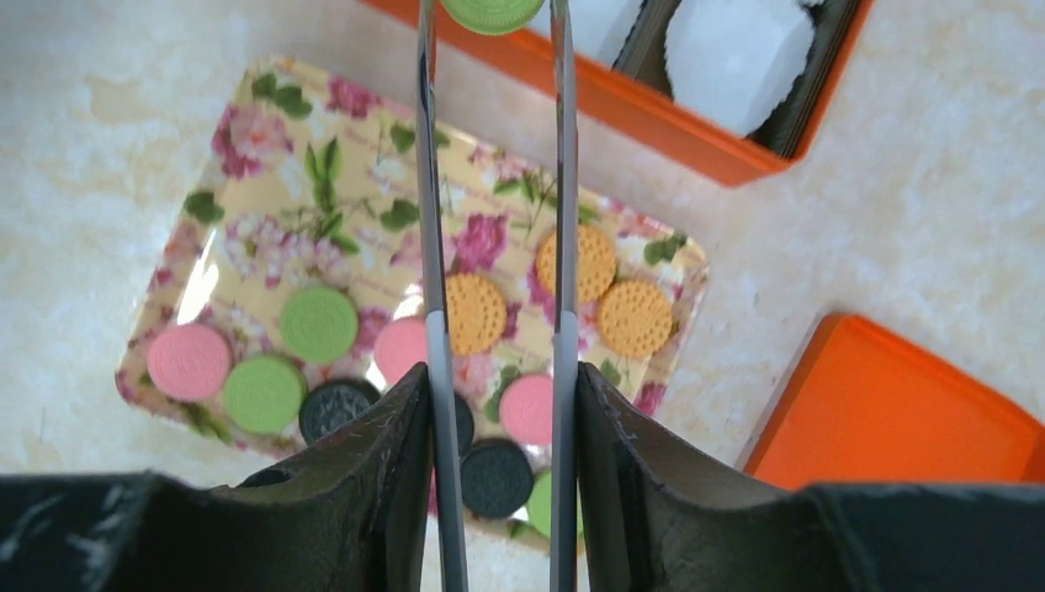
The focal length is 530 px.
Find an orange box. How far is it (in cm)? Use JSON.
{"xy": [636, 110], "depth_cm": 29.7}
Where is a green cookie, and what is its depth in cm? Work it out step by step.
Pixel: (266, 387)
Edge pixels: (249, 430), (277, 355)
Apparent size = sqrt((277 - 249)^2 + (430 - 355)^2) = 80 px
Physical size ≈ 4.6 cm
Distance = focal length * physical size / apparent size = 530 * 4.6 / 80 = 30.5 cm
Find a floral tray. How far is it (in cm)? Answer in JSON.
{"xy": [298, 212], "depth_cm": 30.9}
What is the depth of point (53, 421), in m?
0.298
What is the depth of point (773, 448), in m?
0.348
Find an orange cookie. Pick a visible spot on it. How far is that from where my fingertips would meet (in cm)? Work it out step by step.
Where the fingertips would meet: at (508, 373), depth ≈ 14.9 cm
Orange cookie: at (632, 317), depth ≈ 32.7 cm
Ahead = object depth - fingertip depth = 32.7 - 14.9 = 17.8 cm
Right of the fingertips ≈ 7.1 cm
Down from the fingertips ≈ -0.9 cm
Straight-line distance = sqrt(ahead^2 + right^2 + down^2) = sqrt(17.8^2 + 7.1^2 + (-0.9)^2) = 19.2 cm
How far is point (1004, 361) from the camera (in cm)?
38.0
